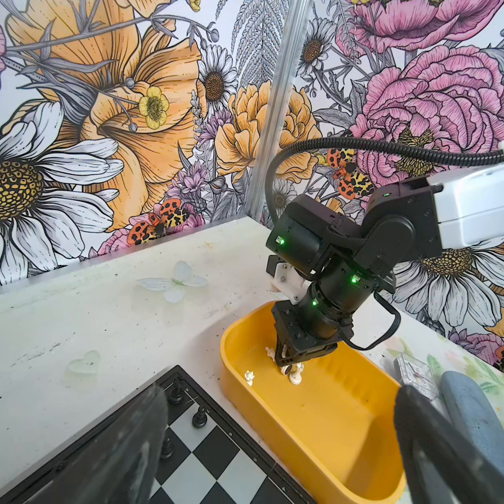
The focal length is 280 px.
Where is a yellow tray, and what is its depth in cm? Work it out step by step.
Position in the image: (324, 422)
Endpoints: (271, 449), (372, 363)
Apparent size = sqrt((372 - 271)^2 + (449 - 363)^2) = 133 px
Physical size: about 17.0 cm
Distance from the camera = focal length * physical size / apparent size = 280 * 17.0 / 133 = 35.8 cm
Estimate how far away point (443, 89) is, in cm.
56.6
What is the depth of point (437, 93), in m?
0.572
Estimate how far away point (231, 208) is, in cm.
82.4
